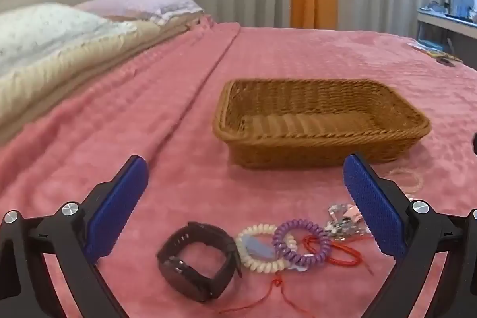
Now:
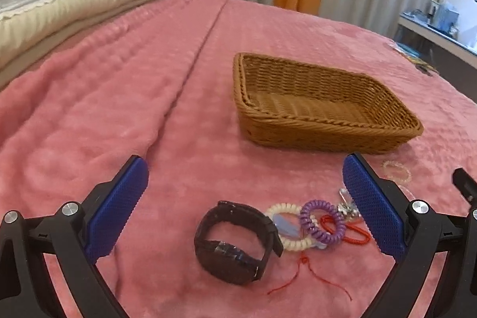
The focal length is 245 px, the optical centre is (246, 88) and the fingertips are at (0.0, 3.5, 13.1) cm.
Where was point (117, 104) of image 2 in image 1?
[118, 141]
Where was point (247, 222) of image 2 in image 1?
[216, 242]
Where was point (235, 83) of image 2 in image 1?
[217, 110]
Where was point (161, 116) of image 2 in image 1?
[153, 149]
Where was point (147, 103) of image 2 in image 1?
[144, 137]
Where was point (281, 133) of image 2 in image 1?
[264, 153]
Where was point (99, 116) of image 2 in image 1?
[101, 151]
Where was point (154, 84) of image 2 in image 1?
[152, 121]
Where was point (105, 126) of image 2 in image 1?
[105, 160]
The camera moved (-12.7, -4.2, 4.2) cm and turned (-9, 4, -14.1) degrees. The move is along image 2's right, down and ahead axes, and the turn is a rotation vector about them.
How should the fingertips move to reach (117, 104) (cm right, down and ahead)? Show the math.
In image 1: (118, 141)
Lens distortion: too large to triangulate
Depth ≈ 28.9 cm
Right of the camera ≈ -16.8 cm
Down from the camera ≈ 2.1 cm
From the fingertips = (right, down, depth) - fingertips = (-16.8, 2.1, 28.9) - (0.0, 3.5, 13.1) = (-16.8, -1.4, 15.8) cm
Between the fingers? no
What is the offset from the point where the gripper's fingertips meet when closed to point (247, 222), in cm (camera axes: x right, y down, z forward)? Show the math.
In image 1: (216, 242)
Lens distortion: too large to triangulate
Depth ≈ 18.8 cm
Right of the camera ≈ 0.1 cm
Down from the camera ≈ 11.5 cm
From the fingertips = (right, down, depth) - fingertips = (0.1, 11.5, 18.8) - (0.0, 3.5, 13.1) = (0.1, 8.0, 5.7) cm
Between the fingers? no
